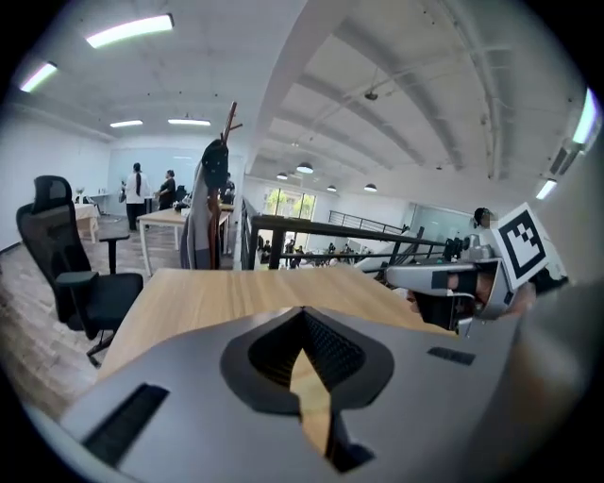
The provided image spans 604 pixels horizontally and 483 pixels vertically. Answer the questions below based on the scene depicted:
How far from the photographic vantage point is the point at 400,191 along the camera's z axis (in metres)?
5.008

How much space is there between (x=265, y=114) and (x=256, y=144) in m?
1.337

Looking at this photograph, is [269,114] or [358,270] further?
[269,114]

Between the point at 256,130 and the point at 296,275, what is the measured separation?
234.4 centimetres

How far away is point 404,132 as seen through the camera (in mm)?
2897

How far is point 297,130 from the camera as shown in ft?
13.161

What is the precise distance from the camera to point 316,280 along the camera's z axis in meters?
0.725

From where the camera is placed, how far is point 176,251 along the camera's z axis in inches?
82.11

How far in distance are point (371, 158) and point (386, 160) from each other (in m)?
0.839

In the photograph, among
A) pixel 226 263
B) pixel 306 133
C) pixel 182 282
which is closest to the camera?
pixel 182 282

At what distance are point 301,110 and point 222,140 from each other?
3916 mm

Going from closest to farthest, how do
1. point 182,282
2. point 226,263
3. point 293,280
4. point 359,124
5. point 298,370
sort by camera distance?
point 298,370 → point 182,282 → point 293,280 → point 226,263 → point 359,124

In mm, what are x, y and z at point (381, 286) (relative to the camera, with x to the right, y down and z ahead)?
(481, 286, 760)

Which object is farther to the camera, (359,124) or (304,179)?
(304,179)

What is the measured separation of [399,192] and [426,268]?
6.580 metres

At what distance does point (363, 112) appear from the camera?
103.50 inches

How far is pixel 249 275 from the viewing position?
2.108 ft

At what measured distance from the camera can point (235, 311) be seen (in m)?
0.416

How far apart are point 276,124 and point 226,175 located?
446.2 centimetres

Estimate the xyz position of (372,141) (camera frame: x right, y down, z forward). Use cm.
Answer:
(235.1, -324.1, 387.5)

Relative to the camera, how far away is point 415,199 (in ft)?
14.974

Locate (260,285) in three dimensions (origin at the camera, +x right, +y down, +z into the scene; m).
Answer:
(-0.176, 0.205, 0.592)
